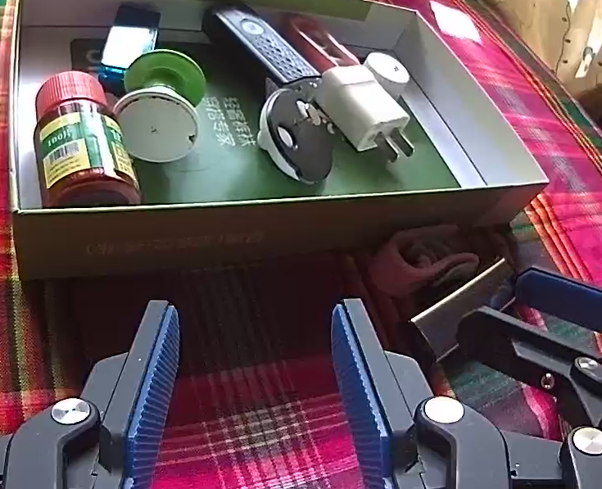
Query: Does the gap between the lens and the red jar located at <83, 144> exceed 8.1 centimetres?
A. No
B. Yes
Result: B
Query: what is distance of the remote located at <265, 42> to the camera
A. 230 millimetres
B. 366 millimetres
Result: A
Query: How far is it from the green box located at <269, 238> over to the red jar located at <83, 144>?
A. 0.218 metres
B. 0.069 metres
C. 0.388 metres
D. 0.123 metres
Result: B
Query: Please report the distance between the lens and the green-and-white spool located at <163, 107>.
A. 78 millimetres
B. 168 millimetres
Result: B
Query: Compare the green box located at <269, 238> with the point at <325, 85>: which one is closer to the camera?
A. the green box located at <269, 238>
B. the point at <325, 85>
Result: A
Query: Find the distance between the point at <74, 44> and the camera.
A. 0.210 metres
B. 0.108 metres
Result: A
